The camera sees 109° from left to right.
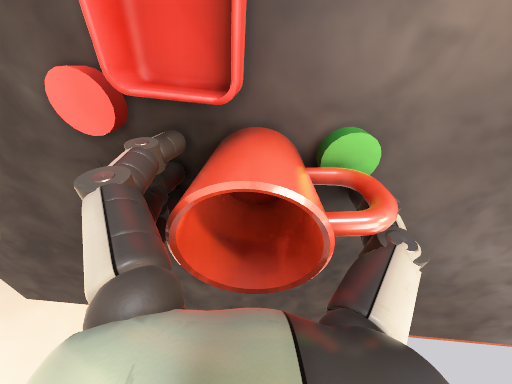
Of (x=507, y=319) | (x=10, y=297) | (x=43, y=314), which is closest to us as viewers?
(x=507, y=319)

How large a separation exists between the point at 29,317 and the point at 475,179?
27.75 inches

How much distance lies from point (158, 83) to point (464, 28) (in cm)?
15.4

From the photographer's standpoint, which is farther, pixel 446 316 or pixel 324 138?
pixel 446 316

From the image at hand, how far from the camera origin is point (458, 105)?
105 millimetres

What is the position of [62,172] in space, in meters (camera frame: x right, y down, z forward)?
(-0.153, -0.015, 0.145)

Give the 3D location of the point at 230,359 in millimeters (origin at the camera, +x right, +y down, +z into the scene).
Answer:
(-4, 24, 27)

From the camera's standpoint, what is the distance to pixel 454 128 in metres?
0.11

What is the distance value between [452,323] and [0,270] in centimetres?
61.2

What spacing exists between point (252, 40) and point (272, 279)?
0.402 ft

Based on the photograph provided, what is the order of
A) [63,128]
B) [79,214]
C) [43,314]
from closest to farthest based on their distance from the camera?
[63,128]
[79,214]
[43,314]

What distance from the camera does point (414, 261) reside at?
0.244 ft

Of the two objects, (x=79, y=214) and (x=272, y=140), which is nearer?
(x=272, y=140)

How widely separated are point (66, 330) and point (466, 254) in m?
0.77

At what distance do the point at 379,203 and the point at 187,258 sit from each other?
0.296 feet

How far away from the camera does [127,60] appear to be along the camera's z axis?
91 mm

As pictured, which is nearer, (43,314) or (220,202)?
(220,202)

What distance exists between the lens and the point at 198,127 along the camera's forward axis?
0.392 feet

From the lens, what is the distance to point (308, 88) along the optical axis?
10.4 centimetres

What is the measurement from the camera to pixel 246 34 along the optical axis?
0.302 feet

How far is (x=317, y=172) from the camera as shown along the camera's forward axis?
112mm

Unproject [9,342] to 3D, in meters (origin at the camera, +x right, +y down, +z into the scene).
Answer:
(-0.457, 0.279, 0.339)

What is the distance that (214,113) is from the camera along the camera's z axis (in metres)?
0.11
